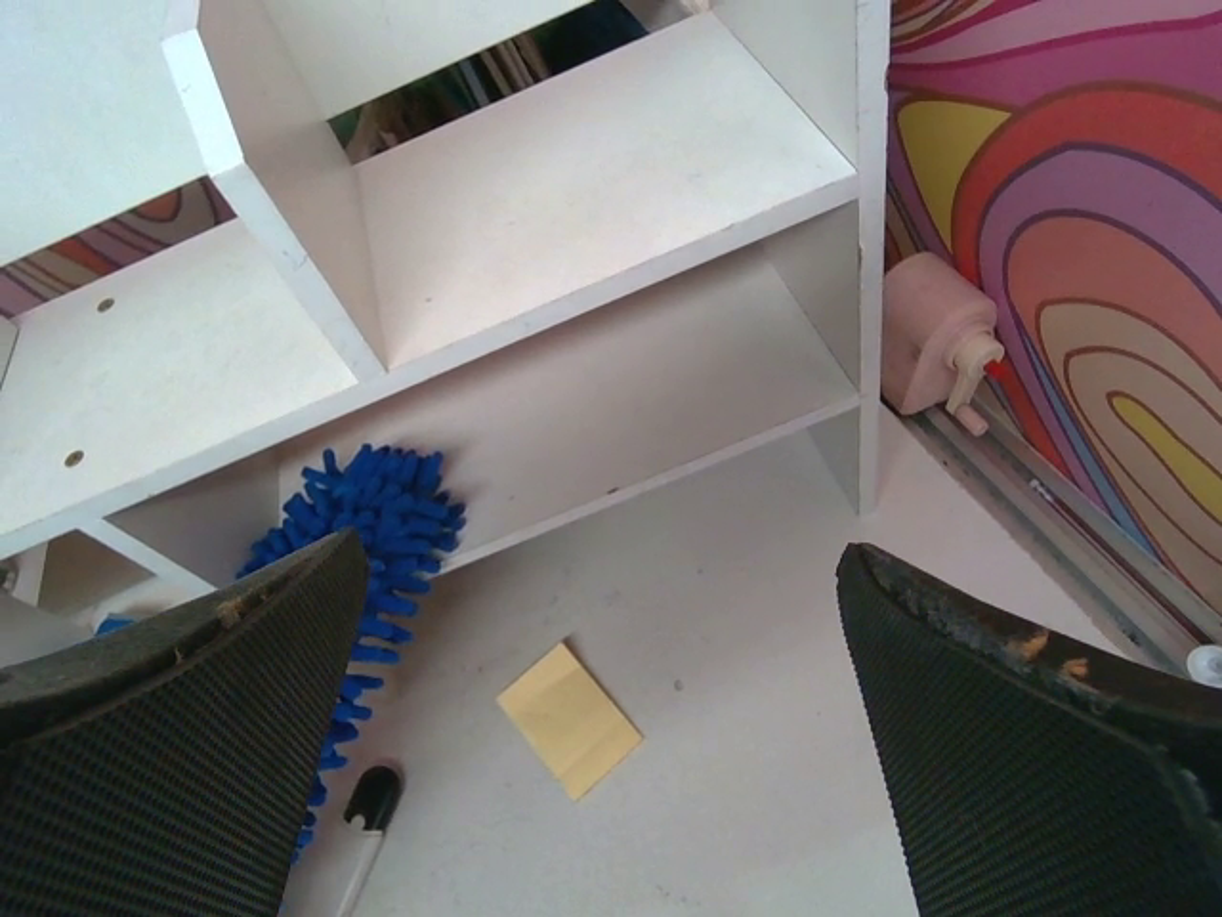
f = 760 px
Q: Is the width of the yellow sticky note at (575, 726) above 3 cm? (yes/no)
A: Yes.
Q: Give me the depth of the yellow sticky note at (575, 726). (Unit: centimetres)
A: About 43.5 cm.
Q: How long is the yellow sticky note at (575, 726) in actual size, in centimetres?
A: About 7.6 cm.
